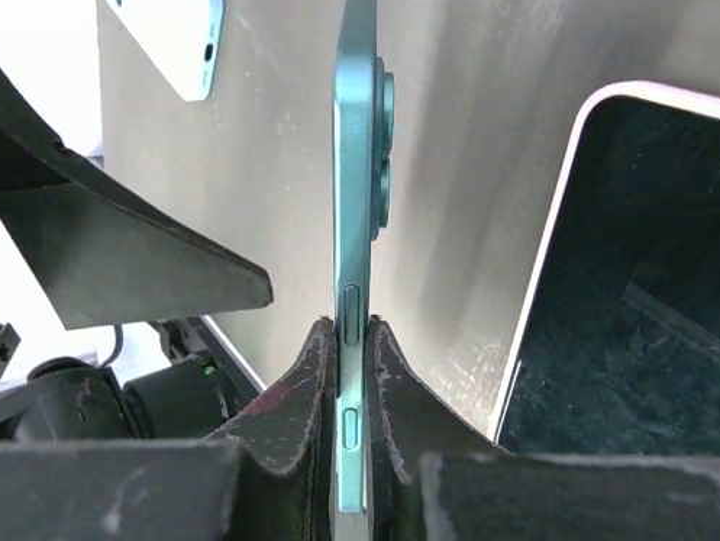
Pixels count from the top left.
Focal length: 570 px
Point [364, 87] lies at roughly 98 millimeters from the camera.
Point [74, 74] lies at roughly 530 millimeters from the camera.
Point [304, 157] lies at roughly 288 millimeters from the camera.
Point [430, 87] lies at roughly 213 millimeters from the camera.
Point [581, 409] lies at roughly 186 millimeters from the camera.
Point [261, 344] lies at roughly 379 millimeters from the camera.
